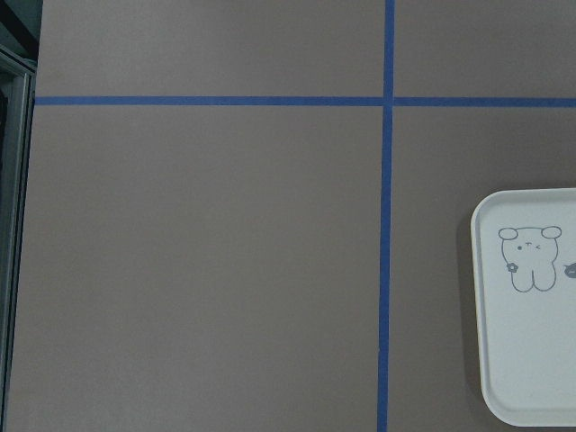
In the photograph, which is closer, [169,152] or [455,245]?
[455,245]

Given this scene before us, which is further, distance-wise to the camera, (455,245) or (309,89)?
(309,89)

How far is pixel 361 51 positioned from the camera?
1.463ft

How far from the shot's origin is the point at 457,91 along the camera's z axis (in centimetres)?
43.3

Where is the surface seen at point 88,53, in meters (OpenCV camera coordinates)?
(-0.227, -0.187, 0.474)

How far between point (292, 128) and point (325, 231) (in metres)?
0.115

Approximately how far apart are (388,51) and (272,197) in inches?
7.78

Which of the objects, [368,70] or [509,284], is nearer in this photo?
[509,284]

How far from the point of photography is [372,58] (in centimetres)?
44.4

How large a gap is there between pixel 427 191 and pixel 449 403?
21.0 cm

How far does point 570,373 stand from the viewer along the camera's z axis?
1.310 ft

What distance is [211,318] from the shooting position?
0.436 meters

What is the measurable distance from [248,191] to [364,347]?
200mm

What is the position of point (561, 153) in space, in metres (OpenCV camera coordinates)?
(0.274, -0.065, 0.419)

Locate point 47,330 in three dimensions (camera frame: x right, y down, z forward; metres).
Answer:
(-0.260, 0.121, 0.450)

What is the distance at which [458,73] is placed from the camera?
17.11 inches

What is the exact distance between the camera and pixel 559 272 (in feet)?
1.339

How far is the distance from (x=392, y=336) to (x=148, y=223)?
280 mm

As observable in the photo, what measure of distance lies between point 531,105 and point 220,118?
32.3 cm

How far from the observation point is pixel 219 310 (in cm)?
43.6

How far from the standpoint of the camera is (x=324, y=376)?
1.380 feet
